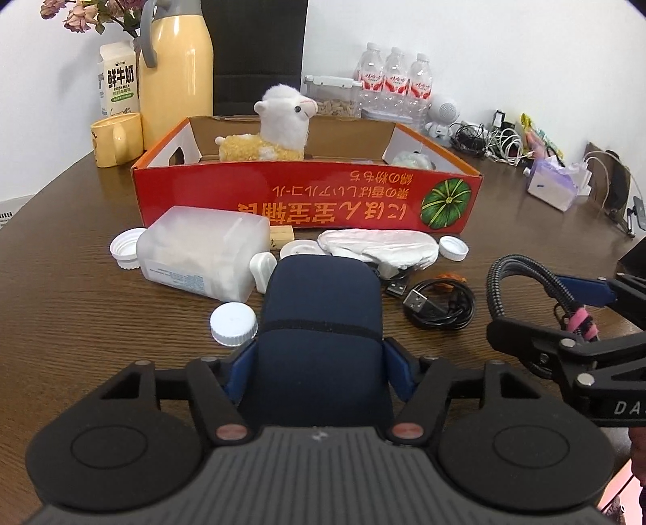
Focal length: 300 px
the translucent plastic container located at (202, 250) camera range (cm): 17.9
depth at the plush alpaca located at (279, 129) (cm): 30.0
more distant of the dark navy soft case located at (321, 307) / the white cloth located at (380, 246): white cloth
